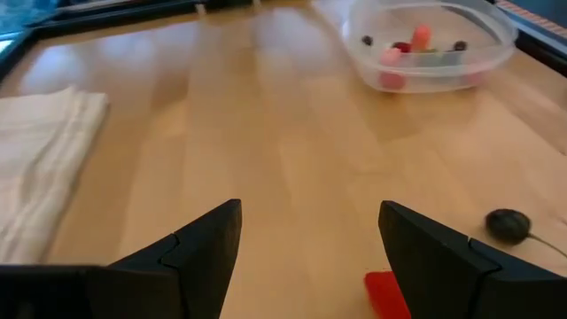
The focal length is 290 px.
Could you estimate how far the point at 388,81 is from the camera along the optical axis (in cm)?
30.4

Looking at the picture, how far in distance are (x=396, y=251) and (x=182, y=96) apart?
0.317 m

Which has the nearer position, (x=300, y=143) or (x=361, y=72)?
(x=300, y=143)

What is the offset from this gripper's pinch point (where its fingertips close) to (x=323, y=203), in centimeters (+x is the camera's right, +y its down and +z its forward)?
(1.9, 1.3, 11.3)

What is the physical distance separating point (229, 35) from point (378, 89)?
0.268 meters

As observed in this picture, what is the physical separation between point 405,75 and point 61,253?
341 mm

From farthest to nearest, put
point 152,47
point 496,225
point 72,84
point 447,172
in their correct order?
point 152,47 > point 72,84 > point 447,172 > point 496,225

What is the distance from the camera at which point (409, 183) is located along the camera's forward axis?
8.91 inches

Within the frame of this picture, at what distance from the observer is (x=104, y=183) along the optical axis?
0.841 ft

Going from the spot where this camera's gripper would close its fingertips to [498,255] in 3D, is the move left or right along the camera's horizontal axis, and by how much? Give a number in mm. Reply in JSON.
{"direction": "right", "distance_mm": 38}

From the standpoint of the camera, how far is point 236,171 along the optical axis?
0.253 metres

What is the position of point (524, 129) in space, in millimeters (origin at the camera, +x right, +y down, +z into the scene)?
(218, -30, 259)

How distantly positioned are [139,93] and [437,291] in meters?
0.380

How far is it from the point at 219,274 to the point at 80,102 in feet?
1.089

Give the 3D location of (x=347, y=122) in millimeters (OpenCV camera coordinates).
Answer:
(61, -39, 284)

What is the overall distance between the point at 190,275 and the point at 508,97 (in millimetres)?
354

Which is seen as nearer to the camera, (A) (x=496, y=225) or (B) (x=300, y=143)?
(A) (x=496, y=225)

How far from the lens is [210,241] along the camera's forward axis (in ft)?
0.241

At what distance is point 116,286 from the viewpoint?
0.132ft

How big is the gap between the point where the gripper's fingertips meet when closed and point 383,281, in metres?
0.091

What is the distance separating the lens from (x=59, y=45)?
485 mm

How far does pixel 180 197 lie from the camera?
0.239m

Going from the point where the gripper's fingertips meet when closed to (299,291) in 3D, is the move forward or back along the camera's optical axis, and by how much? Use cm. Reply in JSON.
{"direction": "forward", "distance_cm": 7.0}

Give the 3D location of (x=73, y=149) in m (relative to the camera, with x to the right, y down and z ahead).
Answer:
(-0.207, -0.013, 0.278)

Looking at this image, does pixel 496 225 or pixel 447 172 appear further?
pixel 447 172

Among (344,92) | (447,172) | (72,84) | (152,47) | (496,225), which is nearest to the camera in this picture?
(496,225)

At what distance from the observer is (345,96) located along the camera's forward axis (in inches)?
12.47
